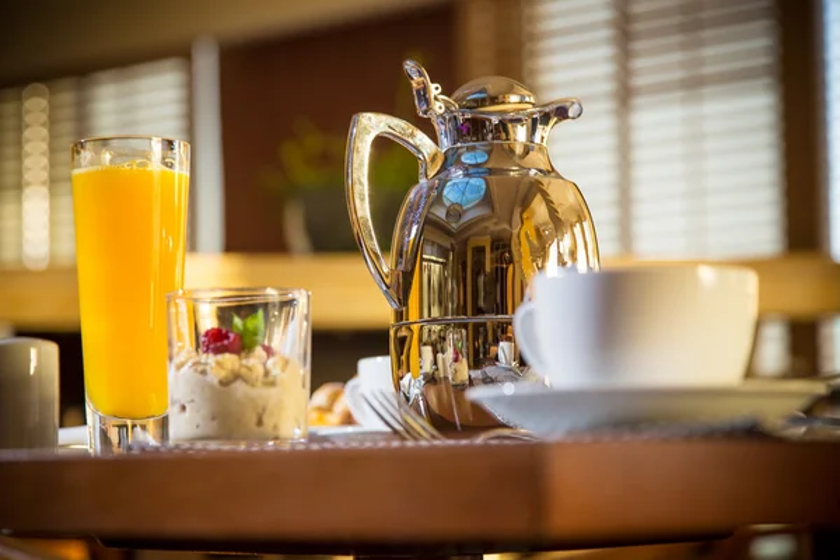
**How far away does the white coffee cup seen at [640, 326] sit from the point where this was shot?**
82.7 centimetres

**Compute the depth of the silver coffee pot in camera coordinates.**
106.3 centimetres

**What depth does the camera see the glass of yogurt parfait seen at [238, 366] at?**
93.0 centimetres

